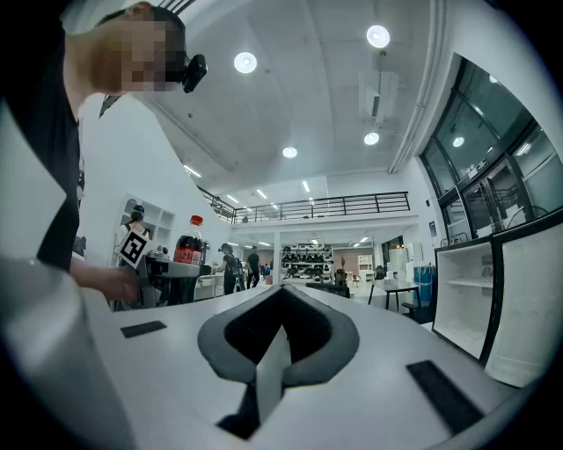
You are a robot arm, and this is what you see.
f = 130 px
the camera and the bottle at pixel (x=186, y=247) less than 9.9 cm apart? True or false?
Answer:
False.
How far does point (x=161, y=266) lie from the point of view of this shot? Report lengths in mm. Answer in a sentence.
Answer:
Point (x=161, y=266) appears at a camera distance of 188 mm.
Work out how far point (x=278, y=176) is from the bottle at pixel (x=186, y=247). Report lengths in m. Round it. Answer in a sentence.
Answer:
A string stretched from point (x=278, y=176) to the bottle at pixel (x=186, y=247) would measure 6.23 m.
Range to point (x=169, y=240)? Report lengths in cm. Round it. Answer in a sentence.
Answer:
The distance from the camera to point (x=169, y=240) is 209 cm.
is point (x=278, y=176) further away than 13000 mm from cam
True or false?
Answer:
False.
